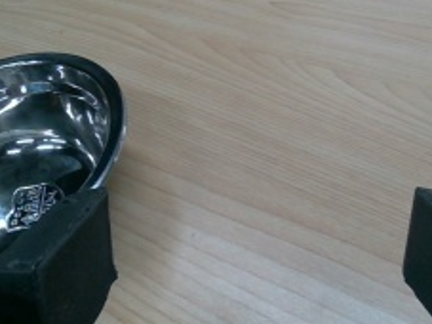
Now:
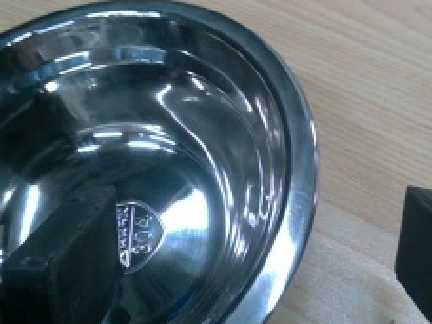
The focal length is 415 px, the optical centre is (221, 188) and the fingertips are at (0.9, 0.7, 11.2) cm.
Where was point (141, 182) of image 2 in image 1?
[50, 170]
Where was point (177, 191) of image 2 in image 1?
[72, 174]
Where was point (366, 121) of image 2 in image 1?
[197, 122]
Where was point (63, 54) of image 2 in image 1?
out of view
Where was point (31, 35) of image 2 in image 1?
out of view
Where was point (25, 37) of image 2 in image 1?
out of view
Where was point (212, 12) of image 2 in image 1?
[84, 59]
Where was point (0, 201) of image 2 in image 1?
out of view
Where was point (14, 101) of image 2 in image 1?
out of view
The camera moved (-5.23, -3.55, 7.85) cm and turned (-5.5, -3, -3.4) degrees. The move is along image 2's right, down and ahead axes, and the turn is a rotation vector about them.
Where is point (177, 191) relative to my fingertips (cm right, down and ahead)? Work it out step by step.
Match in image 1: (72, 174)
Lens distortion: small
With the camera's turn undone = (72, 174) rotated by (5.5, 3, 3.4) degrees = (97, 126)
Shift in x = 97 - 177 = -80 px
Pixels from centre = 97 - 221 = -124 px
Depth = (focal length * move right - pixels from centre * move ahead) / shift = (415 * (-5.23) - (-124) * 7.85) / (-80) = (-2170.45 - (-973.4)) / (-80) = -1197.05 / (-80) = 15.0 cm
Right of the camera = (x - centre x) * depth / focal length = (177 - 221) * 15.0 / 415 = -1.6 cm
Down from the camera = (y - centre y) * depth / focal length = (191 - 188) * 15.0 / 415 = 0.1 cm
From the fingertips = (right, down, depth) - fingertips = (-1.6, 0.1, 15.0) - (0.9, 0.7, 11.2) = (-2.5, -0.6, 3.8) cm
Between the fingers? no
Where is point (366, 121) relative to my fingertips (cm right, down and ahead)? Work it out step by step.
Match in image 1: (197, 122)
Lens distortion: small
With the camera's turn undone = (197, 122) rotated by (5.5, 3, 3.4) degrees = (224, 80)
Shift in x = 224 - 366 = -142 px
Pixels from centre = 224 - 221 = 3 px
Depth = (focal length * move right - pixels from centre * move ahead) / shift = (415 * (-5.23) - 3 * 7.85) / (-142) = (-2170.45 - 23.55) / (-142) = -2194 / (-142) = 15.5 cm
Right of the camera = (x - centre x) * depth / focal length = (366 - 221) * 15.5 / 415 = 5.4 cm
Down from the camera = (y - centre y) * depth / focal length = (121 - 188) * 15.5 / 415 = -2.5 cm
From the fingertips = (right, down, depth) - fingertips = (5.4, -2.5, 15.5) - (0.9, 0.7, 11.2) = (4.5, -3.2, 4.3) cm
Between the fingers? no
